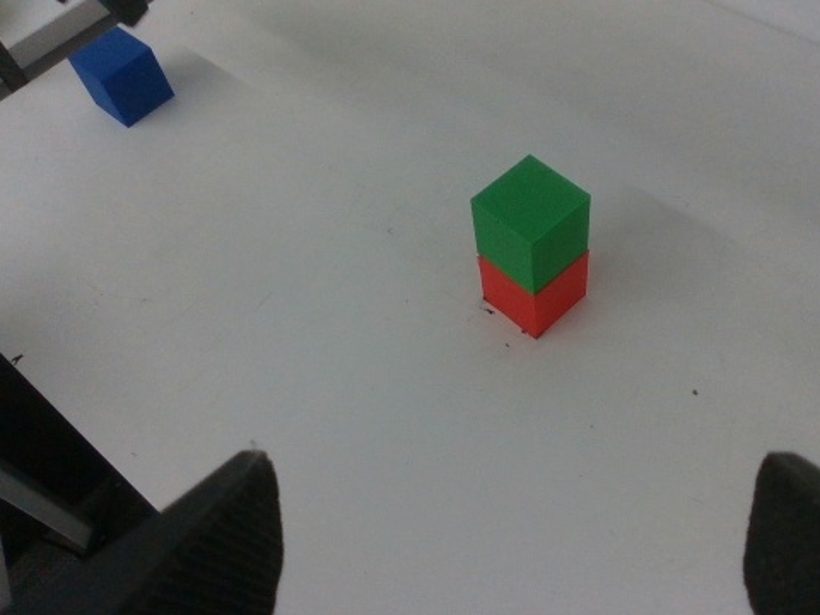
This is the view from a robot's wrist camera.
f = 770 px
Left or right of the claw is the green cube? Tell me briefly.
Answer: Right, judging by the image.
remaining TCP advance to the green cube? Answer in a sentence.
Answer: That'd be 328 millimeters.
